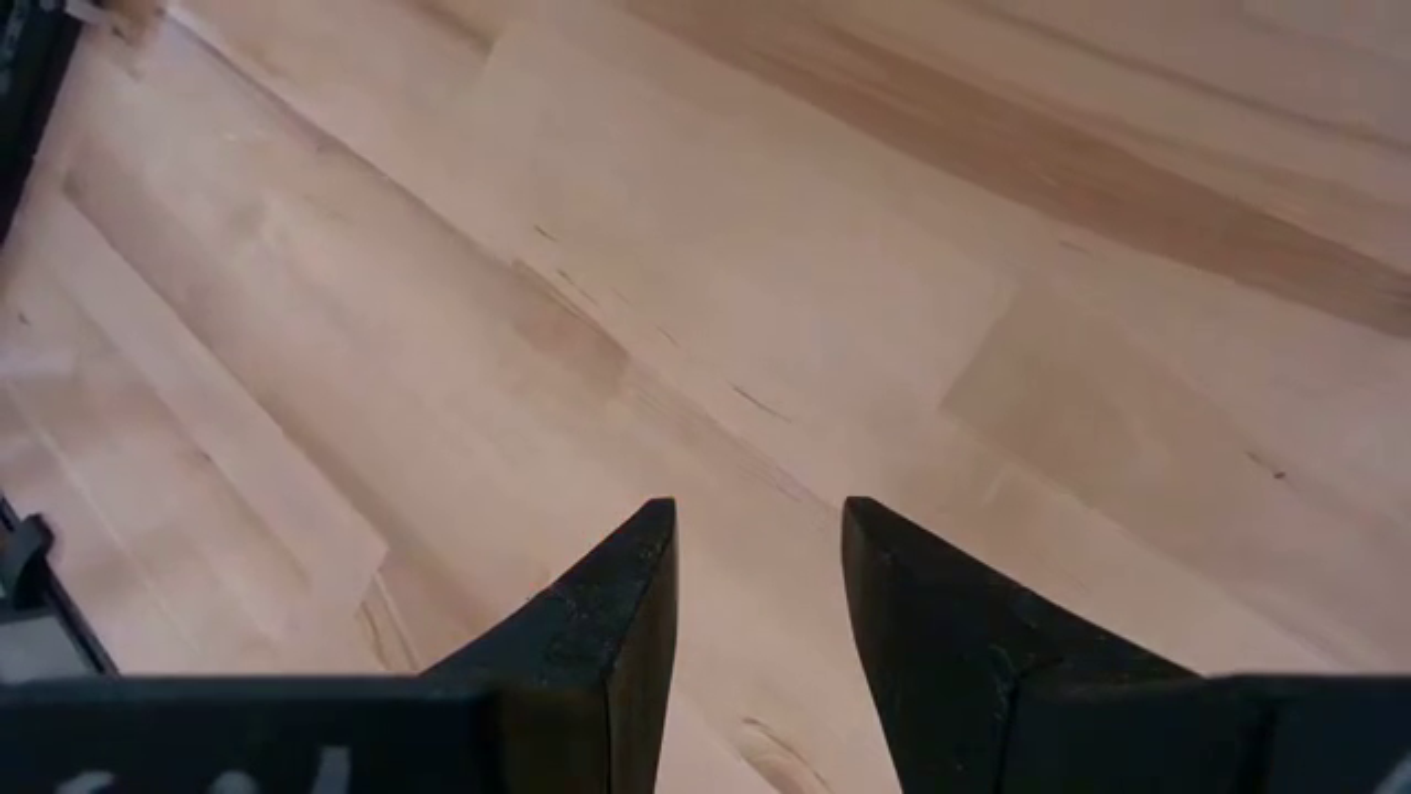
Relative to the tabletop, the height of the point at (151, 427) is zero centimetres.
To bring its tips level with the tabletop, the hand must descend thirteen centimetres.
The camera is twenty-four centimetres above the tabletop.
